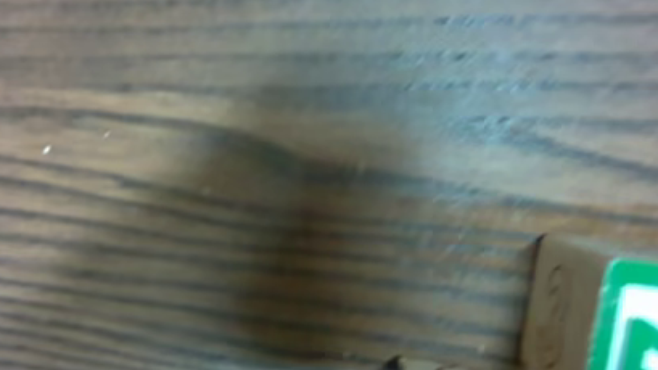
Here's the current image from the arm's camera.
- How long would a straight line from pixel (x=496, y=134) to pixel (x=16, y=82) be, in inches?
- 4.2in
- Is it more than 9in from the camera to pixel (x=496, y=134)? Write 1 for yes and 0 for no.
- 0
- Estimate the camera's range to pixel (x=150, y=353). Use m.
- 0.117m
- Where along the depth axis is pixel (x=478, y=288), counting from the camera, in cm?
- 11.5cm
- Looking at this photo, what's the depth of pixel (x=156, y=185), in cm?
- 11.7cm
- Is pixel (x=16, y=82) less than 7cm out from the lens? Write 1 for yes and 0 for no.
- 0
